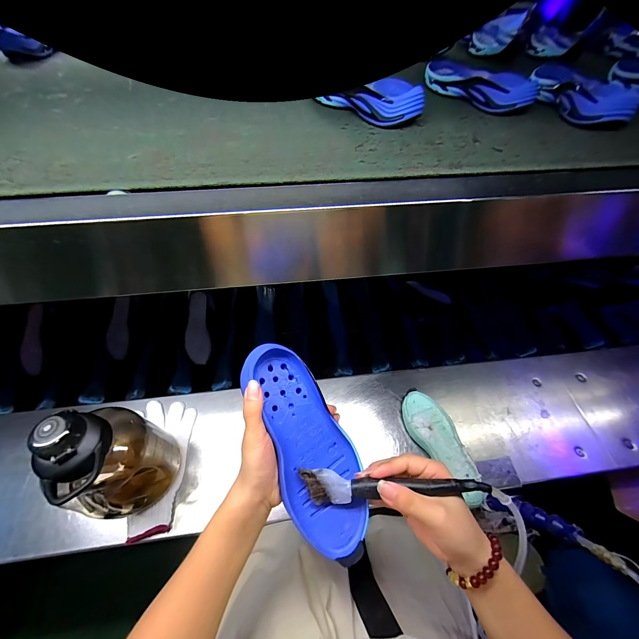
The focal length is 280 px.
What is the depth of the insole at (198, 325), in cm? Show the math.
Edge pixels: (198, 291), (197, 365)
Actual span parallel to the image plane ≈ 17.8 cm
Span in the image = √((198 − 197)² + (365 − 291)²) = 74 px
Distance from the camera = focal length × actual span ÷ span in the image = 280 × 17.8 ÷ 74 = 67.4 cm
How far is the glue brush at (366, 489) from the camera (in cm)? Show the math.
Edge pixels: (305, 487), (492, 487)
Actual span parallel to the image plane ≈ 17.8 cm
Span in the image = 492 − 305 = 187 px
Distance from the camera = focal length × actual span ÷ span in the image = 280 × 17.8 ÷ 187 = 26.7 cm
